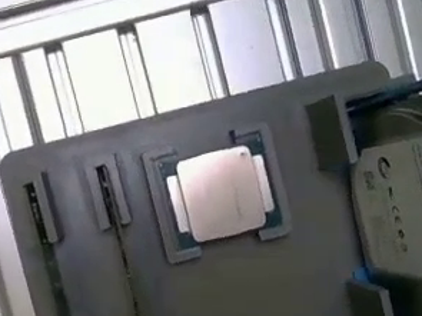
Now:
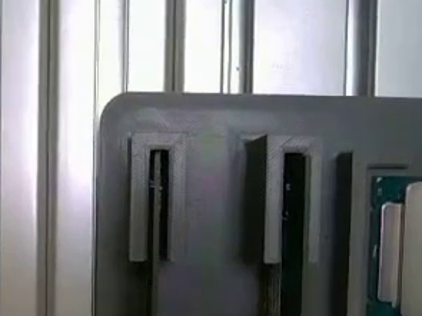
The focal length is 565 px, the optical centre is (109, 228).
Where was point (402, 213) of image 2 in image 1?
[178, 180]
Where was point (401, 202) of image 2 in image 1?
[176, 174]
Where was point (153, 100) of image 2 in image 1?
[24, 153]
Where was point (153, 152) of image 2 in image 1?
[26, 186]
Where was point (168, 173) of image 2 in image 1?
[36, 195]
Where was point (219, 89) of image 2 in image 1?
[64, 134]
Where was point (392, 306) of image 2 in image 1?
[188, 234]
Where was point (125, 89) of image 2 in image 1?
[10, 150]
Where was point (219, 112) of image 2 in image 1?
[64, 149]
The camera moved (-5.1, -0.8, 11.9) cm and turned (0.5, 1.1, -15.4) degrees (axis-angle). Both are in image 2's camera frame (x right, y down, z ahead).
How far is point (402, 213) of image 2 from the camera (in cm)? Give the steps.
Match in image 1: (178, 180)
Lens distortion: small
Corrected for the turn = (178, 180) rotated by (-0.5, -1.1, 15.4) degrees = (177, 204)
Shift in x = 177 - 402 = -225 px
Pixels from centre = 177 - 109 = 68 px
Depth = (focal length · move right - pixels from centre · move ahead) / shift = (565 · (-5.1) - 68 · 11.9) / (-225) = (-2881.5 - 809.2) / (-225) = -3690.7 / (-225) = 16.4 cm
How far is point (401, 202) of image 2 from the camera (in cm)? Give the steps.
Match in image 1: (176, 174)
Lens distortion: small
Corrected for the turn = (176, 174) rotated by (-0.5, -1.1, 15.4) degrees = (176, 197)
Shift in x = 176 - 401 = -225 px
Pixels from centre = 176 - 109 = 67 px
Depth = (focal length · move right - pixels from centre · move ahead) / shift = (565 · (-5.1) - 67 · 11.9) / (-225) = (-2881.5 - 797.3) / (-225) = -3678.8 / (-225) = 16.4 cm
